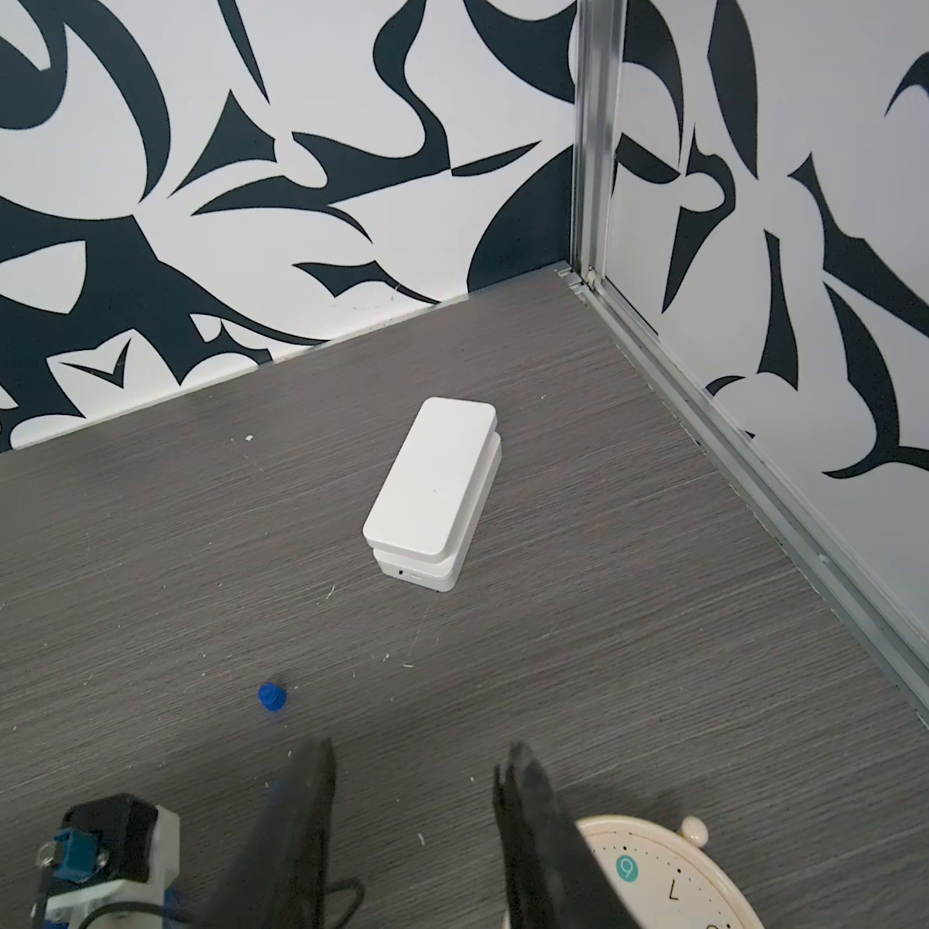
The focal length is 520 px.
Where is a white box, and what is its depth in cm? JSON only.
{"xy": [430, 501], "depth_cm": 38.8}
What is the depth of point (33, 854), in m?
0.348
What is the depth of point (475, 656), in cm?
36.9
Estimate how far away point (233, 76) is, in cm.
46.8
